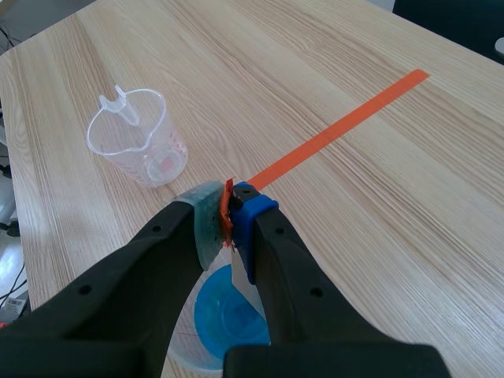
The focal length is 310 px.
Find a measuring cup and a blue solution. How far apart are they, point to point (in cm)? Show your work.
Measuring cup: at (131, 131), depth ≈ 37.5 cm
Blue solution: at (228, 322), depth ≈ 26.6 cm
Difference across the image ≈ 22.5 cm
Depth difference = 37.5 − 26.6 = 10.9 cm
Total distance = √(difference across the image² + depth difference²) = √(22.5² + 10.9²) = 25.0 cm
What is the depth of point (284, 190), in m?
0.340
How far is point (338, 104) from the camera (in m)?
0.384
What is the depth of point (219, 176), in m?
0.370
